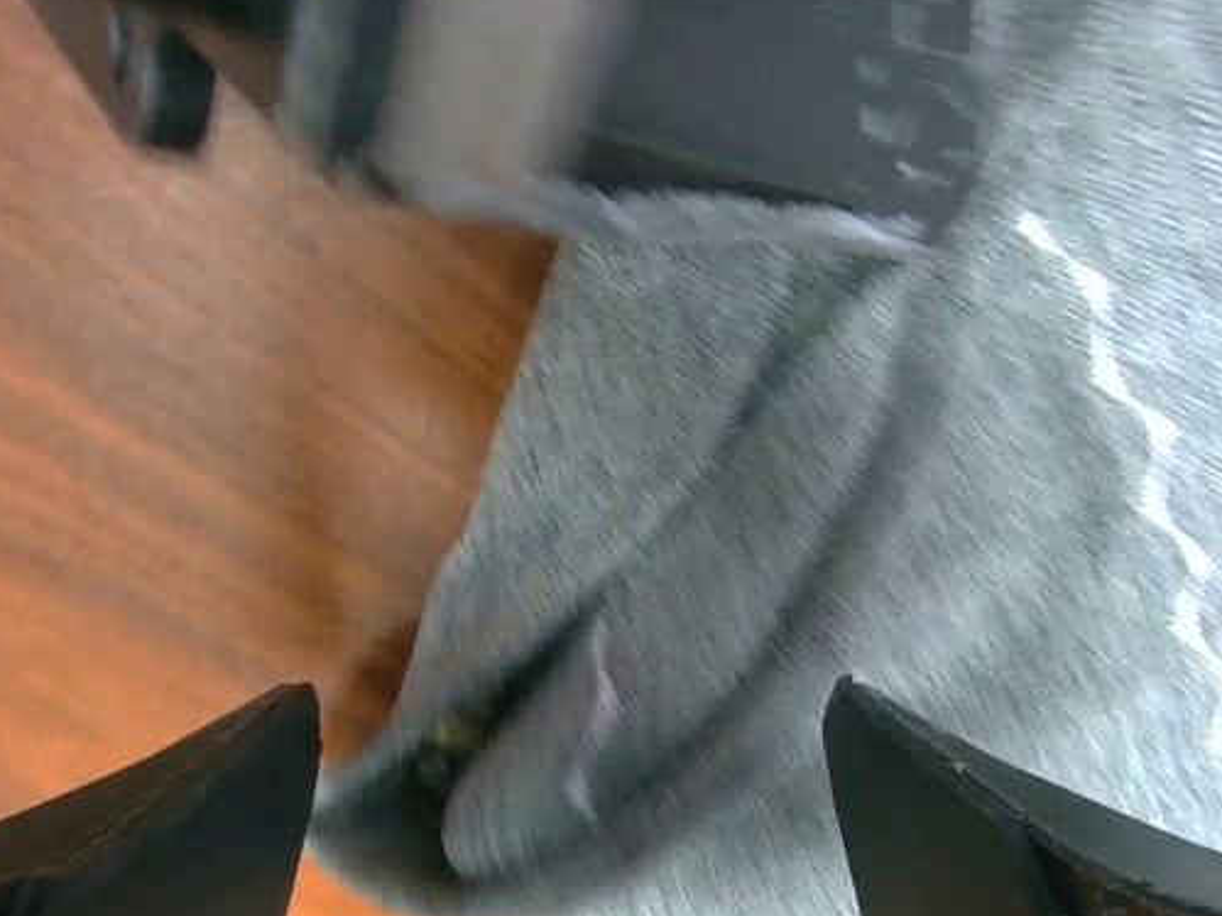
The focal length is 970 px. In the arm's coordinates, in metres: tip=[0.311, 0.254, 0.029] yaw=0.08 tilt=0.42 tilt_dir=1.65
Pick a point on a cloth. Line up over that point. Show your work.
Cloth: at (1012, 476)
Going straight down, the gripper lands at: (569, 695)
Gap right in the picture ~ 0.065 m
Gap up in the picture ~ 0.035 m
Picture right, in the arm's axes = (cos(yaw), sin(yaw)) = (cos(0.08), sin(0.08)) = (0.997, 0.080)
Picture up, in the arm's axes = (-sin(yaw), cos(yaw)) = (-0.080, 0.997)
Move = gap right * picture right + gap up * picture up = 0.065 * (0.997, 0.080) + 0.035 * (-0.080, 0.997) = (0.062, 0.040) m
Target = tip + move = (0.311, 0.254) + (0.062, 0.040) = (0.373, 0.294) m
Distance to move = sqrt(0.062**2 + 0.040**2) = 0.074 m
Already lined up (within 0.02 m)? 0.074 >= 0.02, so no
